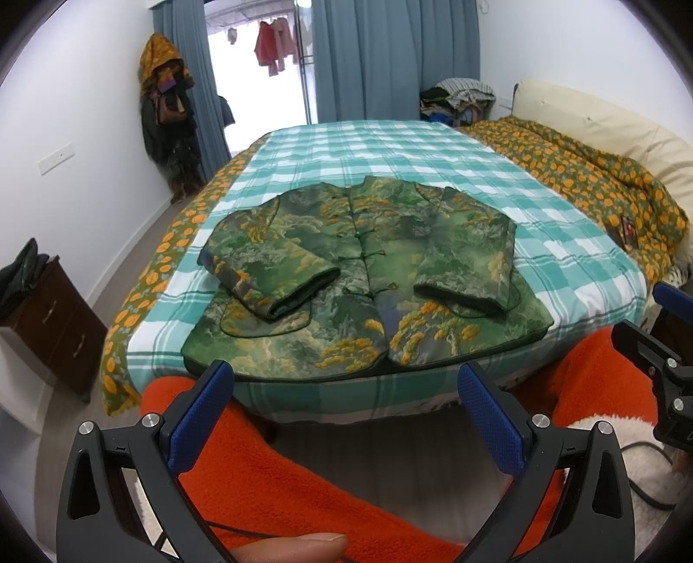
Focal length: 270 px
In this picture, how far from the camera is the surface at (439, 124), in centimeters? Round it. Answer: 156
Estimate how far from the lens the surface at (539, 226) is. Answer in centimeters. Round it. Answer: 58
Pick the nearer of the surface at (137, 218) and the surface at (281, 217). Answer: surface at (281, 217)
